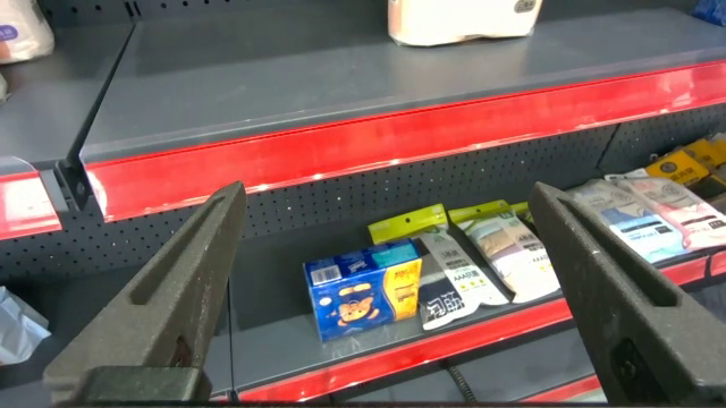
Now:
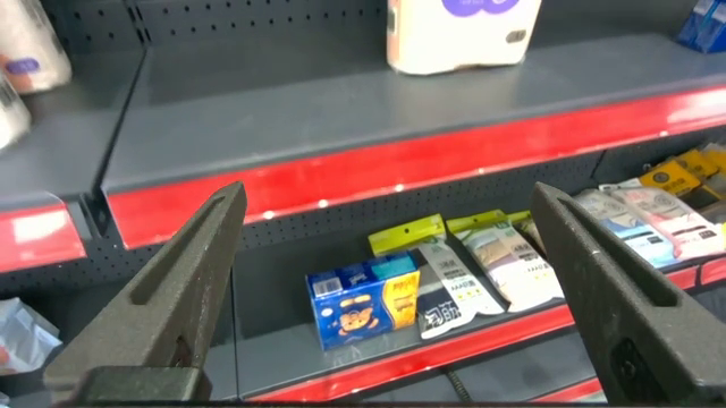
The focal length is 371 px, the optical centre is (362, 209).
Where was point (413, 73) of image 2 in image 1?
[415, 44]
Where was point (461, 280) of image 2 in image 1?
[464, 270]
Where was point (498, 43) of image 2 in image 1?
[506, 12]
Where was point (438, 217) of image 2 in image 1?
[440, 206]
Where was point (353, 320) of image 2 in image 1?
[352, 310]
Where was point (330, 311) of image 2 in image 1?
[329, 300]
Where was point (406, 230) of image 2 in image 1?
[407, 220]
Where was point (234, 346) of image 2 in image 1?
[229, 337]
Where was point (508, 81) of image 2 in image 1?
[515, 53]
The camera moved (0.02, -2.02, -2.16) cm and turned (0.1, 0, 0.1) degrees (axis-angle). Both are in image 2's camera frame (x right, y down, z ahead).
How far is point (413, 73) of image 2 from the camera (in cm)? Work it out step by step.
Same point in image 1: (415, 44)
Lens distortion: small
Without the rotation = (415, 44) rotated by (-0.1, 0, -0.1) degrees = (415, 45)
Shift in y = 45 - 73 = -28 px
Pixels from centre = 45 - 209 = -164 px
Depth = (focal length · move down - pixels from centre · move ahead) / shift = (371 · (-2.02) - (-164) · (-2.16)) / (-28) = (-749.42 - 354.24) / (-28) = -1103.66 / (-28) = 39.4 cm
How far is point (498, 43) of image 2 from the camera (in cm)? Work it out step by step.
Same point in image 1: (506, 12)
Lens distortion: small
Without the rotation = (506, 12) rotated by (-0.1, 0, -0.1) degrees = (506, 13)
Shift in y = 13 - 43 = -30 px
Pixels from centre = 13 - 209 = -196 px
Depth = (focal length · move down - pixels from centre · move ahead) / shift = (371 · (-2.02) - (-196) · (-2.16)) / (-30) = (-749.42 - 423.36) / (-30) = -1172.78 / (-30) = 39.1 cm
